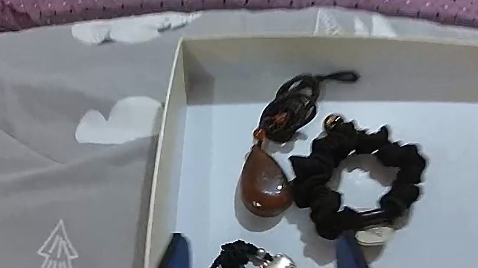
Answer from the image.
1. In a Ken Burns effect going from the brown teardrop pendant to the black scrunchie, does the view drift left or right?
Right
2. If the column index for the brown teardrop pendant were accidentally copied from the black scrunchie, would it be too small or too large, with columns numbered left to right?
Too large
